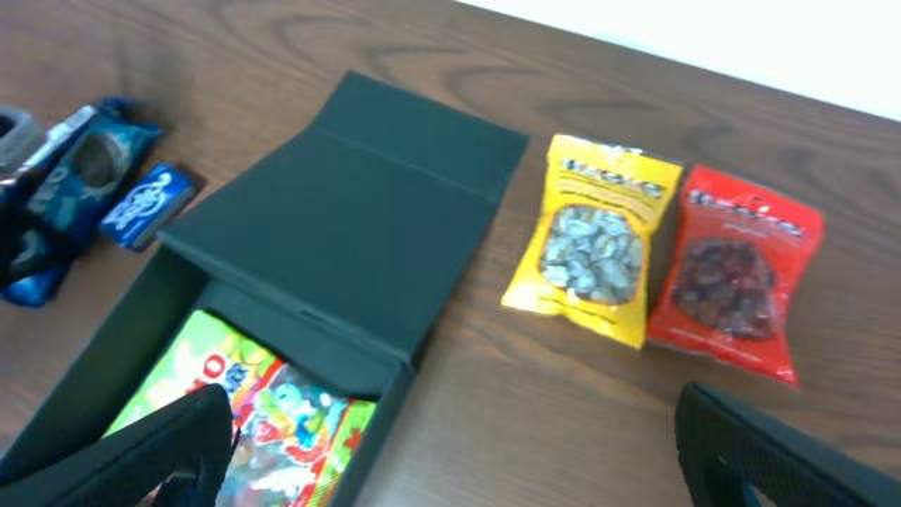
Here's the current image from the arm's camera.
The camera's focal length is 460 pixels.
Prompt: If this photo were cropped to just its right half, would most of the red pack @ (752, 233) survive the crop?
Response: yes

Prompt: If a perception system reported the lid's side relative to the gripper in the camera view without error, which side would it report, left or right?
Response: left

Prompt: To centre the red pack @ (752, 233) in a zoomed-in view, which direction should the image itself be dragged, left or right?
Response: left

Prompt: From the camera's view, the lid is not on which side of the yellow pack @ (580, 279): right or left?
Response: right

